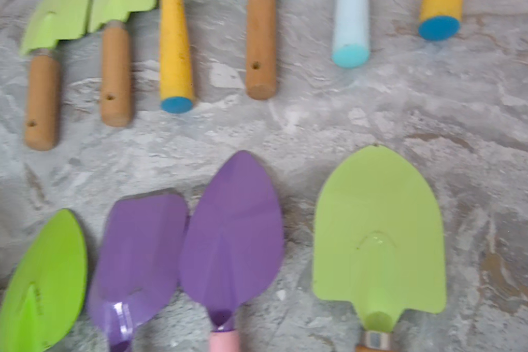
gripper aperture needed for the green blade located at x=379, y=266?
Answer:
The green blade located at x=379, y=266 is approximately 7.4 cm in width.
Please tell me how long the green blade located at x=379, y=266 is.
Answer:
The actual length of the green blade located at x=379, y=266 is close to 10.6 cm.
